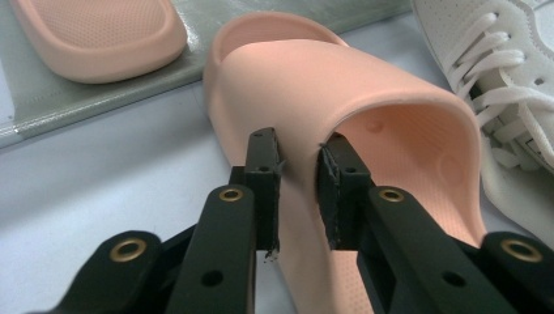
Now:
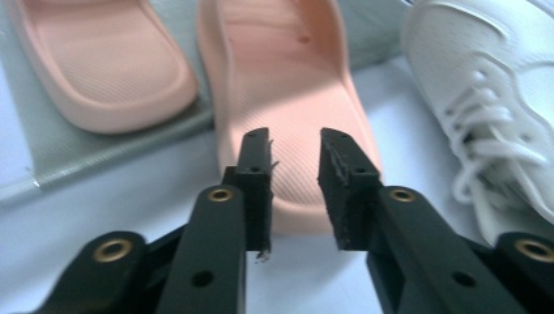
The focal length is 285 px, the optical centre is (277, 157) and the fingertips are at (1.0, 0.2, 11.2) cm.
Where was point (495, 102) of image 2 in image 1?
[507, 45]
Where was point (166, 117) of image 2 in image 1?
[152, 66]
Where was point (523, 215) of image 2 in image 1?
[533, 175]
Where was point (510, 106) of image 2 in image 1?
[524, 47]
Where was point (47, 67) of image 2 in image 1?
[27, 13]
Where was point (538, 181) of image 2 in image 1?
[551, 128]
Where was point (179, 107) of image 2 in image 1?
[165, 57]
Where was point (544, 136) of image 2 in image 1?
out of view
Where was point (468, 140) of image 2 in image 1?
[476, 94]
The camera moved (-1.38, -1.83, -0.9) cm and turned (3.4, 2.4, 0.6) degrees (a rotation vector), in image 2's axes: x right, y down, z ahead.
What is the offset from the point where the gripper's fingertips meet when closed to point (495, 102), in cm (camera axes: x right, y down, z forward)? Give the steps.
In image 1: (507, 45)
Lens distortion: small
Without the rotation = (507, 45) rotated by (-3.4, -2.4, -0.6) degrees = (482, 65)
Parallax in y = 65 - 102 = -37 px
Pixels from centre = 65 - 157 = -92 px
Depth = (focal length * move down - pixels from centre * move ahead) / parallax = (285 * (-1.83) - (-92) * (-0.9)) / (-37) = (-521.55 - 82.8) / (-37) = -604.35 / (-37) = 16.3 cm
Right of the camera: about 12.7 cm
Down from the camera: about -3.2 cm
Offset = (right, down, depth) - fingertips = (12.7, -3.2, 16.3) - (1.0, 0.2, 11.2) = (11.7, -3.4, 5.1) cm
Would closing now pinch that exact spot? no
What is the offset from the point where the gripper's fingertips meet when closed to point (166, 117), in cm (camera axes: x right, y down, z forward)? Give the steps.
In image 1: (152, 66)
Lens distortion: small
Without the rotation = (152, 66) rotated by (-3.4, -2.4, -0.6) degrees = (139, 84)
Parallax in y = 84 - 117 = -33 px
Pixels from centre = 84 - 157 = -73 px
Depth = (focal length * move down - pixels from centre * move ahead) / parallax = (285 * (-1.83) - (-73) * (-0.9)) / (-33) = (-521.55 - 65.7) / (-33) = -587.25 / (-33) = 17.8 cm
Right of the camera = (x - centre x) * depth / focal length = (166 - 277) * 17.8 / 285 = -6.9 cm
Down from the camera = (y - centre y) * depth / focal length = (117 - 157) * 17.8 / 285 = -2.5 cm
Offset = (right, down, depth) - fingertips = (-6.9, -2.5, 17.8) - (1.0, 0.2, 11.2) = (-7.9, -2.7, 6.6) cm
Would closing now pinch that exact spot? no
